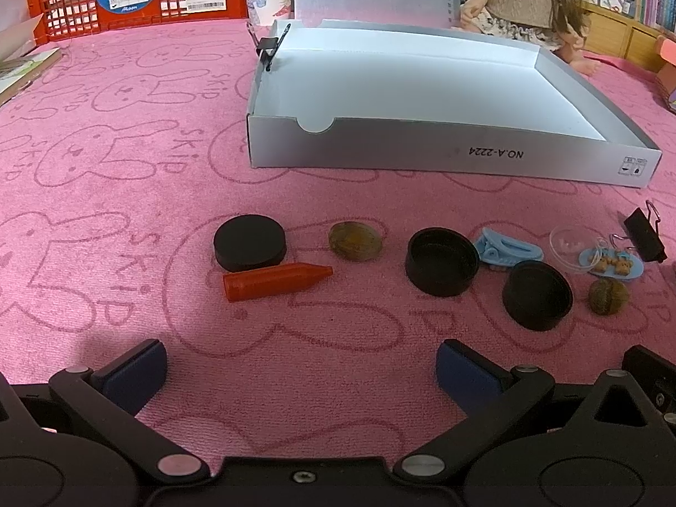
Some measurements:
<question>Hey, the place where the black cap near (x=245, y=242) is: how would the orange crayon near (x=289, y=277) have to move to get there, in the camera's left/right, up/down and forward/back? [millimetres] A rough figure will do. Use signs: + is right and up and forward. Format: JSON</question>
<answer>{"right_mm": -20, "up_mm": 15, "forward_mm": 15}</answer>
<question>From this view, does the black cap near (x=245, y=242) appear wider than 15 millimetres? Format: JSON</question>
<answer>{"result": true}</answer>
